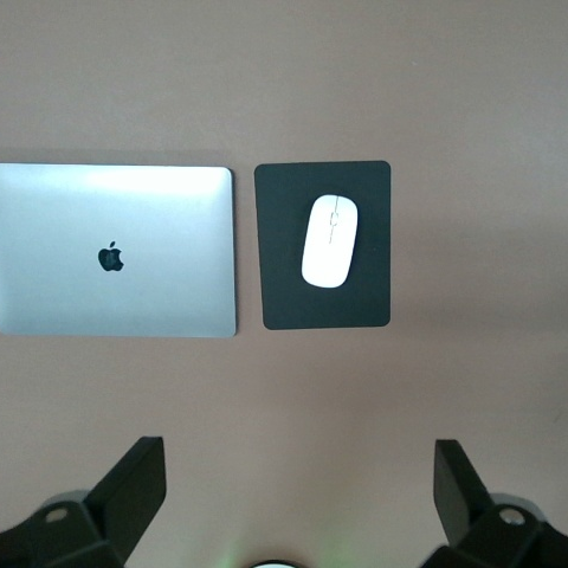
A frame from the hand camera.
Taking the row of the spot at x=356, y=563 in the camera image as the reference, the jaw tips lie above it.
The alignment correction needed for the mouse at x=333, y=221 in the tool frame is 2 cm right and 11 cm up.
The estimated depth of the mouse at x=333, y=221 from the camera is 54 cm.
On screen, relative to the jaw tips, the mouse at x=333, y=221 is higher.
